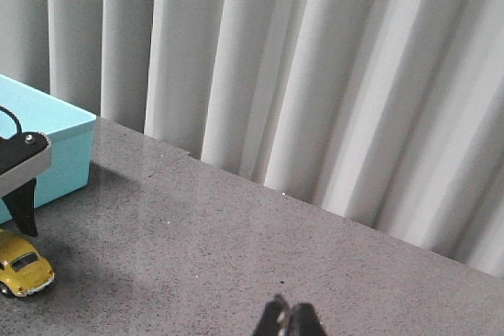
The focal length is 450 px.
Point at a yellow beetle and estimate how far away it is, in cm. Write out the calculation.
Position in the image: (24, 271)
Endpoints: (24, 239), (24, 296)
Span in pixels = 296 - 239 = 57 px
Real span: about 5.7 cm
Depth = focal length * real span / span in pixels = 450 * 5.7 / 57 = 45.0 cm
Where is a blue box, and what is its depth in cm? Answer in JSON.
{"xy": [44, 114], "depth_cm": 61.8}
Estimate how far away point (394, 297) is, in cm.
58.0
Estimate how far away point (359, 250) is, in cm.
65.5
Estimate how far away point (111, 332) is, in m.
0.433
